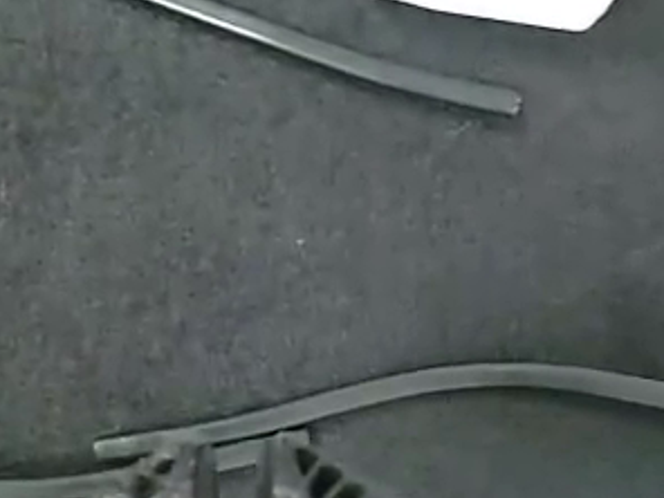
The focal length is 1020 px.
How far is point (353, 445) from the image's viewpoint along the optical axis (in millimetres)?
194

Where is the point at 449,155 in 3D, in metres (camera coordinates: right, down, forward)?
(0.023, -0.018, 0.203)

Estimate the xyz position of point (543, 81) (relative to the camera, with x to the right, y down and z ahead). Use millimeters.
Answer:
(42, -33, 206)

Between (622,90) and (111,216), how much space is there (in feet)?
0.339

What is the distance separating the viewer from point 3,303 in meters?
0.197

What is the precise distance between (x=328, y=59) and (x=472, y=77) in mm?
29

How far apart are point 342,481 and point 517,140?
104 millimetres

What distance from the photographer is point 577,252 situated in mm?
201

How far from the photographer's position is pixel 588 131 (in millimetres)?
205

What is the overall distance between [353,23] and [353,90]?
14mm

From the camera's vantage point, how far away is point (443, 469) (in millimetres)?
194

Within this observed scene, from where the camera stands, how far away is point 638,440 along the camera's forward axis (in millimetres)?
195

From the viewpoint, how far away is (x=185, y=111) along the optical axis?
8.03 inches

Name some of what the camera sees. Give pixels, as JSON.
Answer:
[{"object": "thin black cord", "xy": [490, 377]}]

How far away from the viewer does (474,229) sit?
0.660ft
